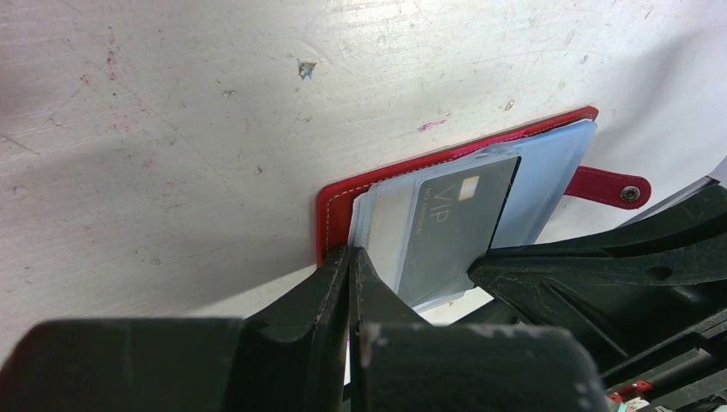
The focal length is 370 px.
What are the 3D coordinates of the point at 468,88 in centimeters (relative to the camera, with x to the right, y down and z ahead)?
(3.8, -4.4, 13.2)

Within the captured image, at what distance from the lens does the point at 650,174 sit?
1.087ft

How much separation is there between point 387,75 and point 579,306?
0.493ft

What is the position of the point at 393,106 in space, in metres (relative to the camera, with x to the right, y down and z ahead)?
(0.010, -0.033, 0.119)

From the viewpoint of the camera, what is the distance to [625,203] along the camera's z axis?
0.217 meters

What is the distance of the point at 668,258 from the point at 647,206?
12.09 inches

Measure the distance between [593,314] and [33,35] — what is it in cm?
22.2

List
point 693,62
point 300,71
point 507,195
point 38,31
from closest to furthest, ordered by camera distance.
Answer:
point 38,31, point 300,71, point 507,195, point 693,62

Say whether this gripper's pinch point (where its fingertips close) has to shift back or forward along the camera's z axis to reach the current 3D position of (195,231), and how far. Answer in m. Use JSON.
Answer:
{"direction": "back", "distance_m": 0.041}

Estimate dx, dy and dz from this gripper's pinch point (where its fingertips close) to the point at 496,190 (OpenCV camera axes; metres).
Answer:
(0.069, -0.026, 0.026)

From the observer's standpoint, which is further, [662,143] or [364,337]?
[662,143]

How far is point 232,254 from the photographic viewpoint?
0.122m

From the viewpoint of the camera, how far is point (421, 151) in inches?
5.54

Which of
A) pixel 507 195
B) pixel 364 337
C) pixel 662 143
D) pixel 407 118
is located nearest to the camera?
pixel 364 337

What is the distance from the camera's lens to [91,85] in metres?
0.073

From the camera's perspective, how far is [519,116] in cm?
16.1

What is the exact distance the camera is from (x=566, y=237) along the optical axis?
0.309 m

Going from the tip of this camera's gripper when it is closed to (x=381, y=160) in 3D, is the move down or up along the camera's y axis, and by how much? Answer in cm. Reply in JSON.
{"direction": "up", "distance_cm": 3.5}

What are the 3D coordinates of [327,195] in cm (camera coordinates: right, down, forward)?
(-1.1, -0.5, 12.6)

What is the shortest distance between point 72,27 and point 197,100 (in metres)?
0.025

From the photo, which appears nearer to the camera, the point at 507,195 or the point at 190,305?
the point at 190,305

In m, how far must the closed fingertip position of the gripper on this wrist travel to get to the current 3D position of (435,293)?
0.077

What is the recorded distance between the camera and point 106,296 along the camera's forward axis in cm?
10.6

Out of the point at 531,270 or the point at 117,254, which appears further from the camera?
the point at 531,270

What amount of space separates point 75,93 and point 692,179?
59.2 centimetres

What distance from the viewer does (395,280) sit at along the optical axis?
176 mm

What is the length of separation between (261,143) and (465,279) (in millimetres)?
151
